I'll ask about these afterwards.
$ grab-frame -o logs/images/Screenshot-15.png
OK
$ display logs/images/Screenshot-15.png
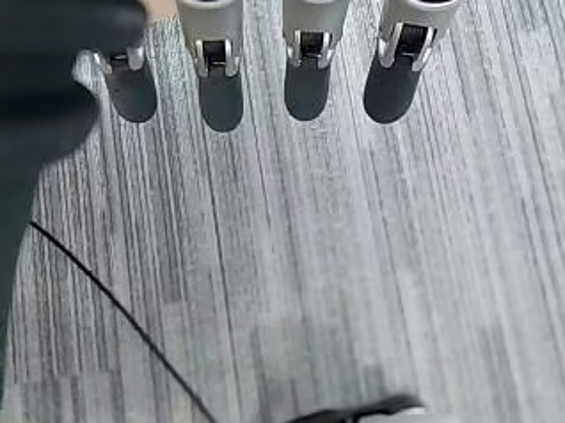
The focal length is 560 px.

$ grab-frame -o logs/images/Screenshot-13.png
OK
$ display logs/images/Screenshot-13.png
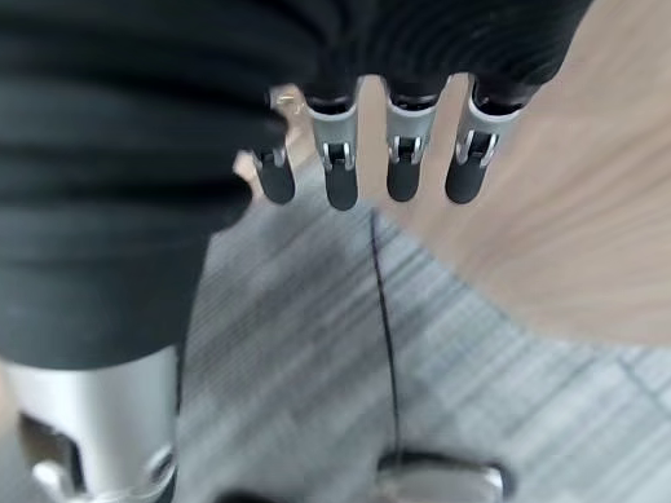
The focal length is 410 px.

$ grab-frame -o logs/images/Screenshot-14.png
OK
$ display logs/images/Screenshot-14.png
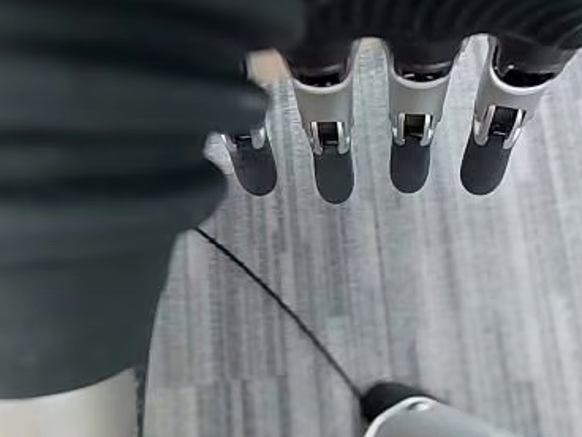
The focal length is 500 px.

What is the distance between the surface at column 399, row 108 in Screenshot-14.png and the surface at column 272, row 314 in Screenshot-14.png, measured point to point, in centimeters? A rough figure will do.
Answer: 48
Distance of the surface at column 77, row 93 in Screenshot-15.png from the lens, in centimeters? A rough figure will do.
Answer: 7
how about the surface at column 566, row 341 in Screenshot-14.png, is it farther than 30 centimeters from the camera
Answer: yes
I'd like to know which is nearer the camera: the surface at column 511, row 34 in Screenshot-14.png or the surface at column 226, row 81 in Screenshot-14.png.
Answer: surface at column 226, row 81 in Screenshot-14.png
